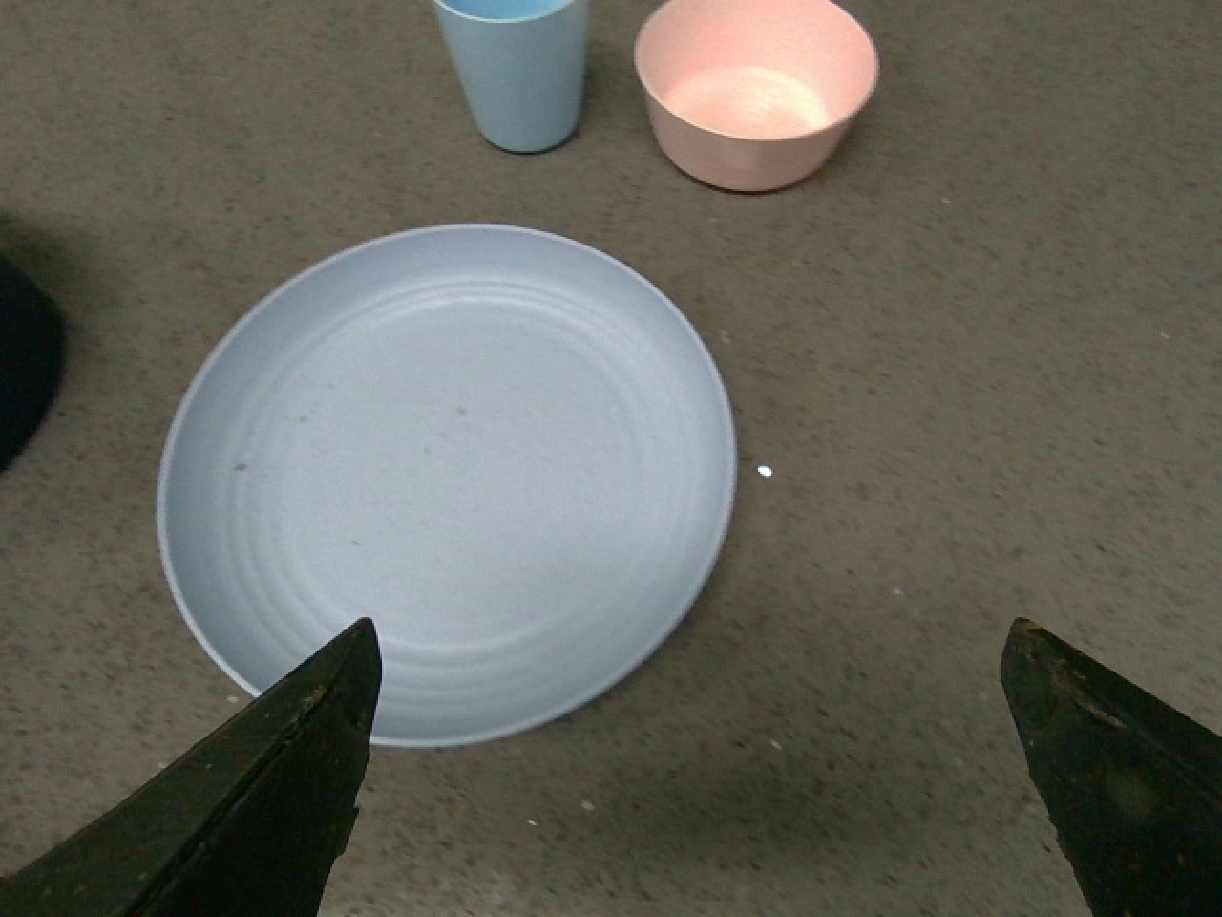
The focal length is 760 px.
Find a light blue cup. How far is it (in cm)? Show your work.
Location: (512, 65)
Edges: (459, 77), (583, 77)
Span in pixels = 583 - 459 = 124 px
Physical span ≈ 6.1 cm
Depth = focal length * physical span / span in pixels = 760 * 6.1 / 124 = 37.4 cm
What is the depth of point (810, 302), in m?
0.36
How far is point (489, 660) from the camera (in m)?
0.28
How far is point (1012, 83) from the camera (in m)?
0.43
